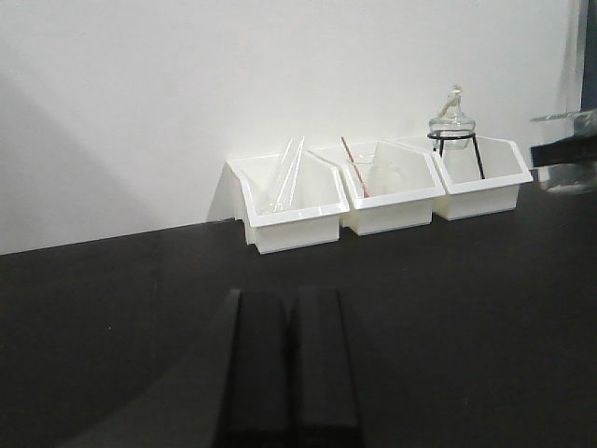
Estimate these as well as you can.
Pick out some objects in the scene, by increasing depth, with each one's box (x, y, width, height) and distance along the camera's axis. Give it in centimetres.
1. white plastic bin: [393, 136, 140, 84], 74.9 cm
2. white plastic bin: [228, 153, 121, 101], 76.4 cm
3. clear glass flask: [429, 85, 47, 64], 78.9 cm
4. black ring stand: [427, 130, 58, 49], 79.9 cm
5. white plastic bin: [312, 142, 133, 93], 80.7 cm

